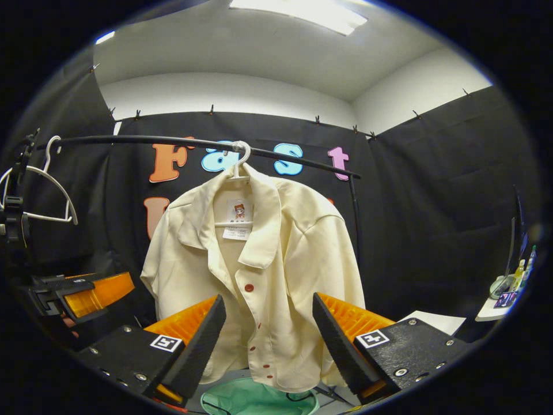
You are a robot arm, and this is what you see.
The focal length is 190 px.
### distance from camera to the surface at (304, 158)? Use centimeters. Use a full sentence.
Relative to the camera, the surface at (304, 158) sits at a depth of 120.6cm.

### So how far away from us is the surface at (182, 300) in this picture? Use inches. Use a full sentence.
In this image, the depth of the surface at (182, 300) is roughly 11.4in.

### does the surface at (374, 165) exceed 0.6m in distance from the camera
yep

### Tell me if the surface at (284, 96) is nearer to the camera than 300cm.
yep

